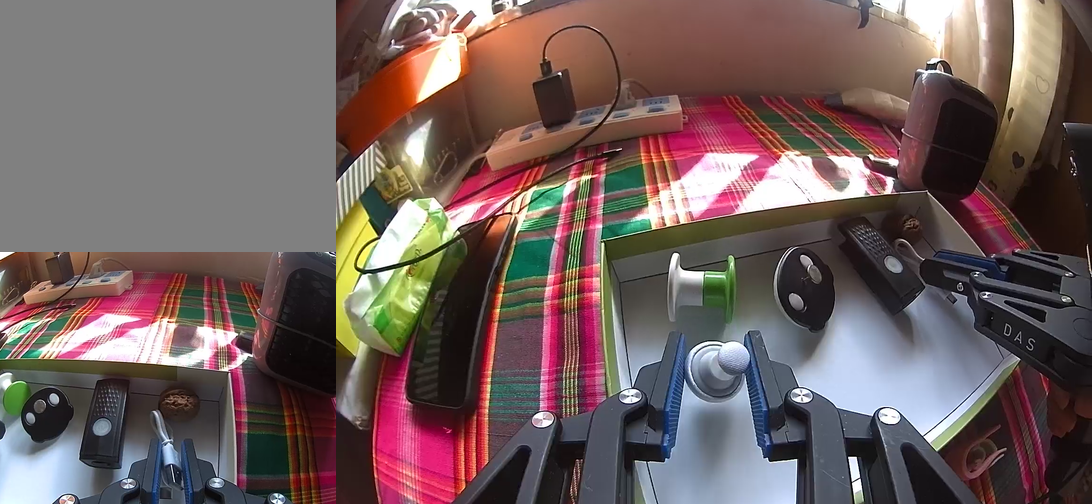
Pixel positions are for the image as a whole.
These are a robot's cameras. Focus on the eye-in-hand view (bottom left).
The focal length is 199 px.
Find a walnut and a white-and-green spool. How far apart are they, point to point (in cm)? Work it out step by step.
Walnut: at (179, 404), depth ~ 13.4 cm
White-and-green spool: at (16, 393), depth ~ 14.1 cm
Offset across the image ~ 14.5 cm
Depth offset = 14.1 - 13.4 = 0.7 cm
Distance = sqrt(offset across the image**2 + depth offset**2) = sqrt(14.5**2 + 0.7**2) = 14.5 cm
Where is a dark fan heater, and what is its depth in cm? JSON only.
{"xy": [319, 321], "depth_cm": 11.1}
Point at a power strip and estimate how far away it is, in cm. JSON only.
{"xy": [80, 288], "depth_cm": 29.8}
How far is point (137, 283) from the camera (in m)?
0.340
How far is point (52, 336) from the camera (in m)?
0.232
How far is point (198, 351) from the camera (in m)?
0.205
